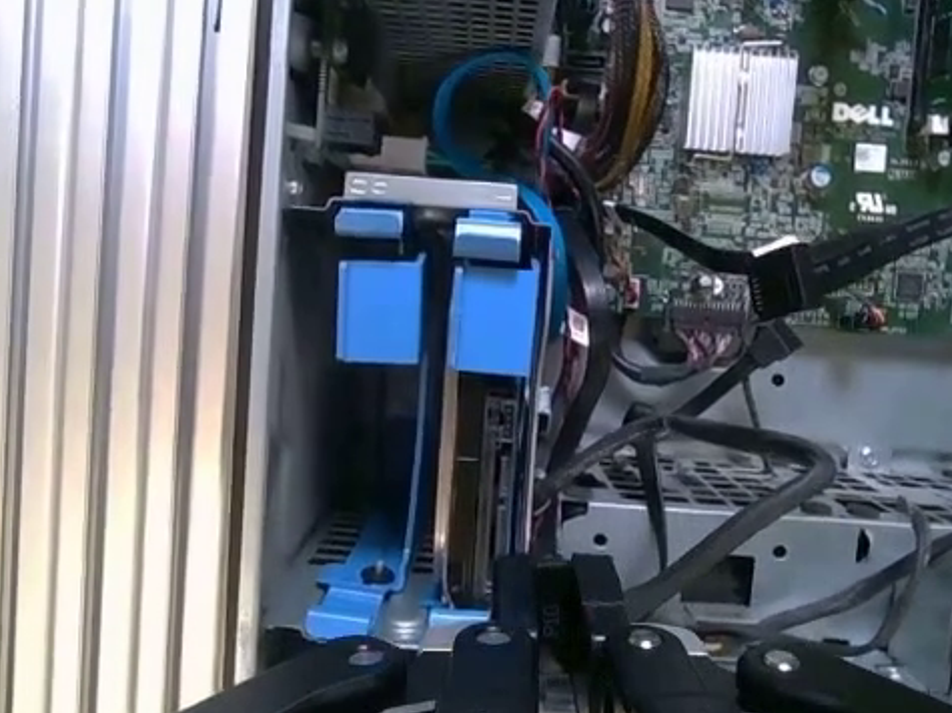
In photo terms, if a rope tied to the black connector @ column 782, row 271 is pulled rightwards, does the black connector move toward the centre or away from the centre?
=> Away from the centre
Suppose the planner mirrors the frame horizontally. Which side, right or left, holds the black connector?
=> Left
